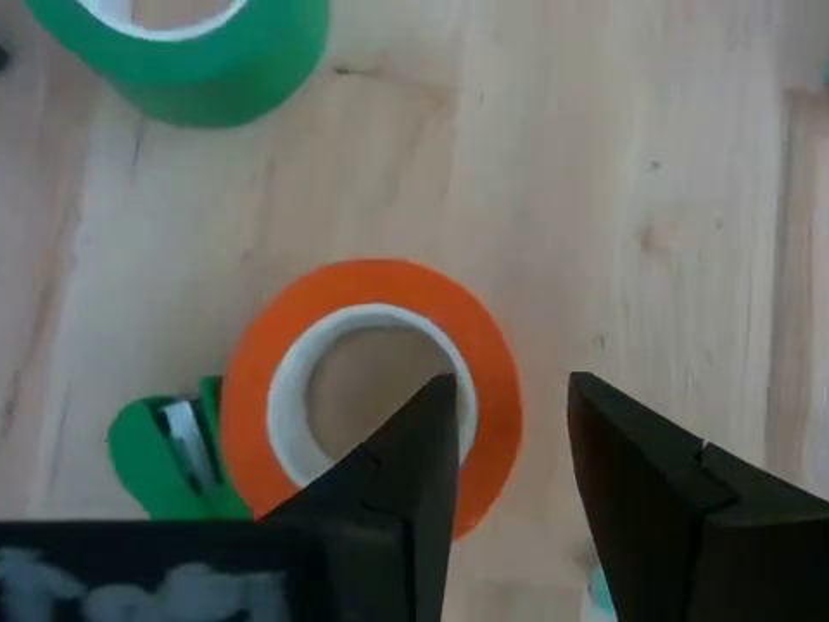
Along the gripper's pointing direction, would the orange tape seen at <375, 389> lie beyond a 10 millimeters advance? Yep
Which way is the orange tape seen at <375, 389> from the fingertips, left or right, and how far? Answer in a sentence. The side-to-side move that centers the gripper on the orange tape seen at <375, 389> is 0.033 meters to the left.
